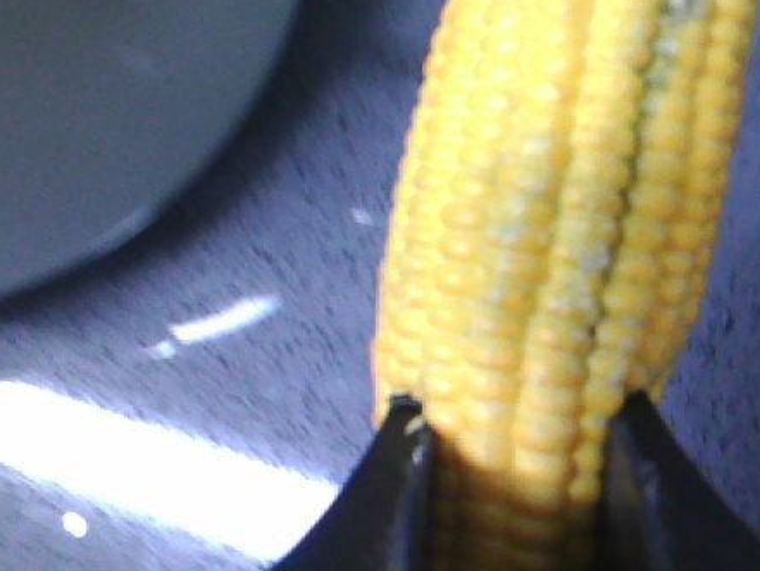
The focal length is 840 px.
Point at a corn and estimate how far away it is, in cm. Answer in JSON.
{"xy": [564, 180], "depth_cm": 9.3}
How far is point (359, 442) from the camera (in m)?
0.257
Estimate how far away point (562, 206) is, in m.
0.093
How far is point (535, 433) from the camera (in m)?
0.092
